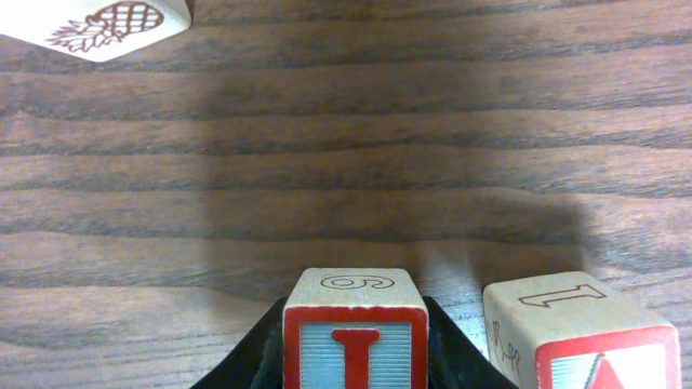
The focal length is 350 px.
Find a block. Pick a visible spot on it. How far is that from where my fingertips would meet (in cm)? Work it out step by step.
Where the fingertips would meet: at (345, 319), depth: about 9.5 cm
Block: at (354, 309), depth: about 7.2 cm
Forward = object depth - fingertip depth = 7.2 - 9.5 = -2.3 cm
Right of the fingertips: about 0.2 cm
Down from the fingertips: about -1.0 cm
Total distance = sqrt(forward^2 + right^2 + down^2) = sqrt((-2.3)^2 + 0.2^2 + (-1.0)^2) = 2.5 cm
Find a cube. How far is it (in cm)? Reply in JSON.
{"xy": [94, 30], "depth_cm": 7.6}
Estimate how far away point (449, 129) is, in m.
0.094
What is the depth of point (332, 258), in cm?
10.0
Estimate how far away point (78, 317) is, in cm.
10.4
